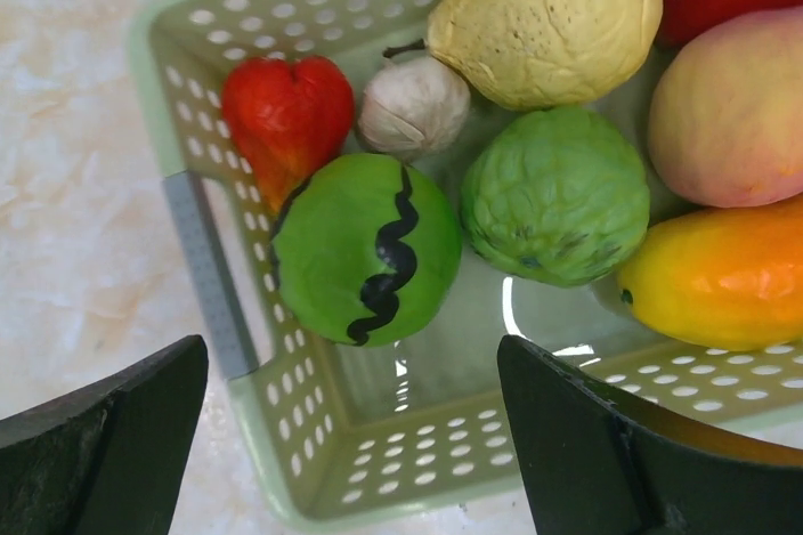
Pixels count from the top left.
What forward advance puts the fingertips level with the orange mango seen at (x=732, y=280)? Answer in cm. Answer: 3.8
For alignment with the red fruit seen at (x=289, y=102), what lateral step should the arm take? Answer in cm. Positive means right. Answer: -2.7
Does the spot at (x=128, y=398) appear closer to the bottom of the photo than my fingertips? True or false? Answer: True
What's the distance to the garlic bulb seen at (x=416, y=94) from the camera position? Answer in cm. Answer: 20.6
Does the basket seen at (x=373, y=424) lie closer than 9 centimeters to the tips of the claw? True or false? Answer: False
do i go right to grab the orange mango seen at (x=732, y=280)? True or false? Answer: True
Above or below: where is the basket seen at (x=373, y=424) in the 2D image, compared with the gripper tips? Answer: Below
